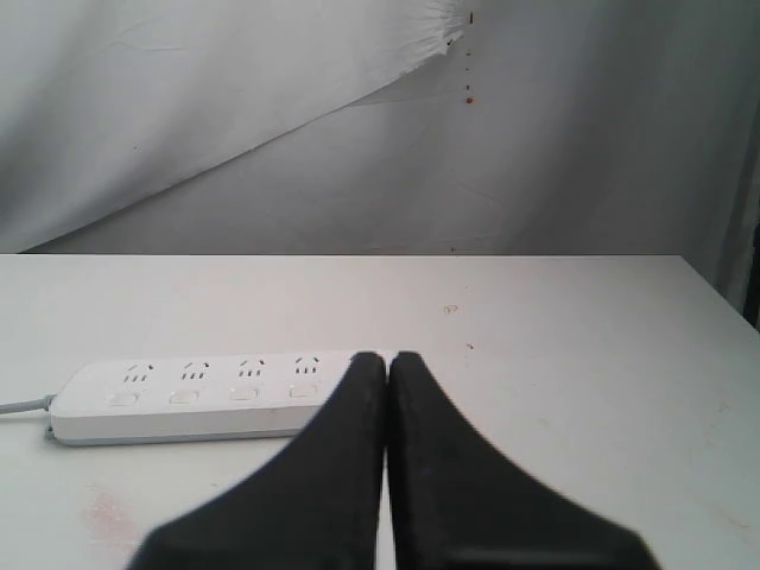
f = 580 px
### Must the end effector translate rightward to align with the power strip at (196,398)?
no

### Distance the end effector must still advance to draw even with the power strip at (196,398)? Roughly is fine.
I'd say 10 inches.

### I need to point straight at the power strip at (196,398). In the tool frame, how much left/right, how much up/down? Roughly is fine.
Move the gripper 5 inches left and 6 inches down.

